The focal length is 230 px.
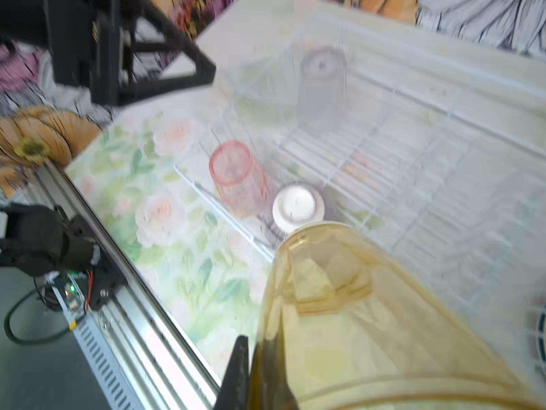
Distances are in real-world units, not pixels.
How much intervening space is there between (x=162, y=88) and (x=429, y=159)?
0.394 meters

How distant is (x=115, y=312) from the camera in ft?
1.174

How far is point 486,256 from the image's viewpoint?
1.070 ft

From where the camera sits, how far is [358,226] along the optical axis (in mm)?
360

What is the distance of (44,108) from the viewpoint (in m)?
0.495

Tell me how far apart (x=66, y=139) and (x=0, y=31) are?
56.5 cm

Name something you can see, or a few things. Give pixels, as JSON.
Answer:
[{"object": "amber tumbler", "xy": [376, 319]}]

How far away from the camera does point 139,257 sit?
0.387 metres

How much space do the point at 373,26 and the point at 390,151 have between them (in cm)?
28.6

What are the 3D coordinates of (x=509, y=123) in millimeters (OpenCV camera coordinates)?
(363, -118, 393)

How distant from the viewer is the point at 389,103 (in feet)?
1.430

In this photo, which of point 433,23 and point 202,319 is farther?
point 433,23

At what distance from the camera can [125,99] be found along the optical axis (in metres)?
0.149

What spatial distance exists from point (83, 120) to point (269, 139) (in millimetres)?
508

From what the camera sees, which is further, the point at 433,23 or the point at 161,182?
the point at 433,23

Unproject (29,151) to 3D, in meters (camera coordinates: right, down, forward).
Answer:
(-0.581, -0.121, 0.506)

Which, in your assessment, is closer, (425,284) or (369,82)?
(425,284)

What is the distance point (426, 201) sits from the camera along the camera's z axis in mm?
362
